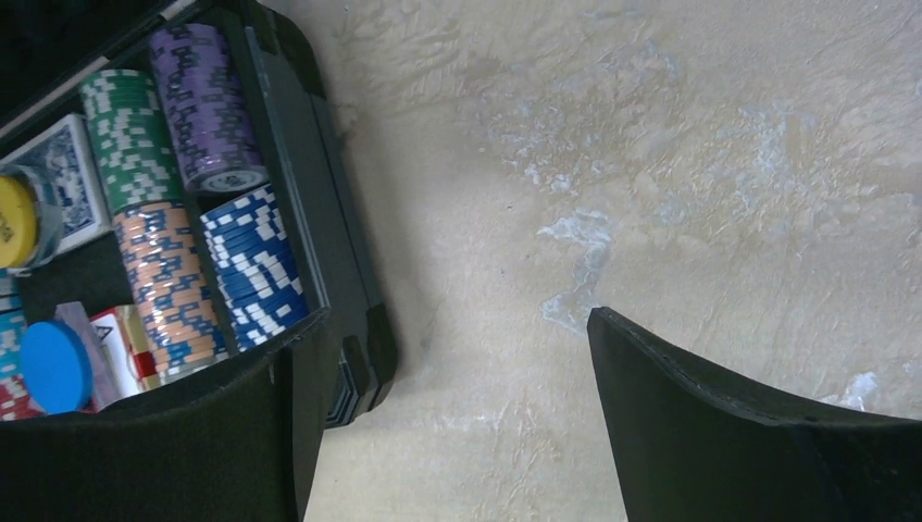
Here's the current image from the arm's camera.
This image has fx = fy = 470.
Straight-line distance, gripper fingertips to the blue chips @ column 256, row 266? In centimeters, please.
Around 10.7 cm
